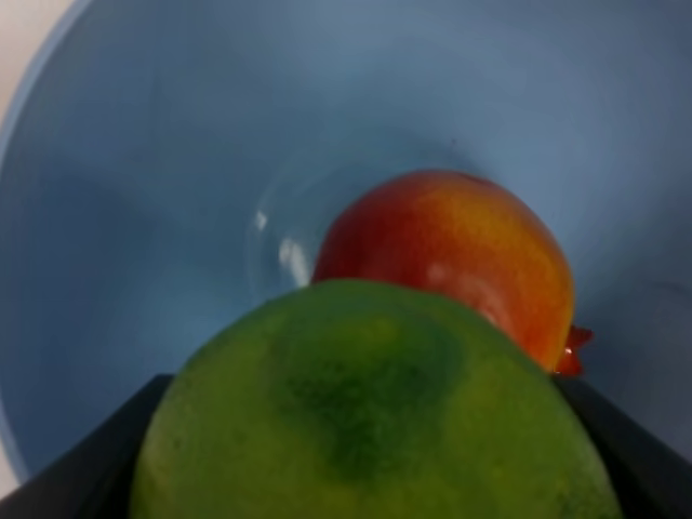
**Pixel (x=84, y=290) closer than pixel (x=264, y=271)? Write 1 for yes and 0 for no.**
1

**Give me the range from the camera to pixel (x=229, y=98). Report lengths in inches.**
8.2 inches

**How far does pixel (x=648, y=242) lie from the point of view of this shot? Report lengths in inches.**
7.2 inches

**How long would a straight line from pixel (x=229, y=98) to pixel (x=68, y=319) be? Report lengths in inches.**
3.3 inches

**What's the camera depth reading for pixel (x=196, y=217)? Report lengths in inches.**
8.7 inches

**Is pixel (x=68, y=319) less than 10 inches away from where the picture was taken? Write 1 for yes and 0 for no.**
1

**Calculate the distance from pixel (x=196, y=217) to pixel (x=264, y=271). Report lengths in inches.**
1.2 inches

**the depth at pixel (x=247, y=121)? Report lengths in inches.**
8.5 inches

